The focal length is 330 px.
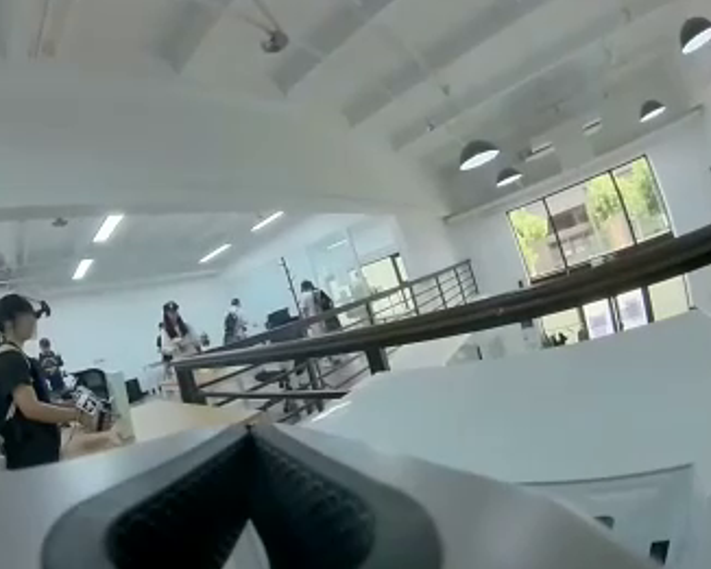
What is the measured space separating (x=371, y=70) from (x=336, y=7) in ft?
3.831

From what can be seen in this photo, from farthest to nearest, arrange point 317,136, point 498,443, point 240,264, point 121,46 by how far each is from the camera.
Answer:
point 240,264
point 317,136
point 121,46
point 498,443

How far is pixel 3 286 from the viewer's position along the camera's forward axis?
3256mm

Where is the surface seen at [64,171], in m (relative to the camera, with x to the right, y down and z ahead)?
(-2.183, -0.892, 1.797)

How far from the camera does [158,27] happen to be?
198.6 centimetres

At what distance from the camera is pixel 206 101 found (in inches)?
115.16

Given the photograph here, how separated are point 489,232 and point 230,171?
4.572 metres

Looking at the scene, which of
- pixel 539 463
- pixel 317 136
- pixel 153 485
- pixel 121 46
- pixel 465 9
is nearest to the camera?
pixel 153 485

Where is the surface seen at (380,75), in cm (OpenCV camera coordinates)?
(44.9, -269.3, 395.4)

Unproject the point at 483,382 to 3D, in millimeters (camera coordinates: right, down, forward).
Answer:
(158, 118, 407)

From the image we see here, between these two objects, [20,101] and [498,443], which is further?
[20,101]

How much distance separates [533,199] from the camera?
575.1 cm

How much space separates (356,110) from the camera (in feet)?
14.914

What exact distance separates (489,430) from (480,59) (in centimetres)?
504.1

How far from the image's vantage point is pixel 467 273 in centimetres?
596.1

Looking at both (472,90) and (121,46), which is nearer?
(121,46)

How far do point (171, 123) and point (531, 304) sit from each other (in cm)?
319.1

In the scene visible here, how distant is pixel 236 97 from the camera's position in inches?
123.72

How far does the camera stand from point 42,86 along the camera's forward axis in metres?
1.617

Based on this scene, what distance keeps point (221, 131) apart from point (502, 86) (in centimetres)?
404.8

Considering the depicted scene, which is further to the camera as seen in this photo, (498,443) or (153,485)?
(498,443)

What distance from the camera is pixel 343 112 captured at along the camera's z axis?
4547 mm

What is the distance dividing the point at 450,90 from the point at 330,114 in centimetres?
179.5
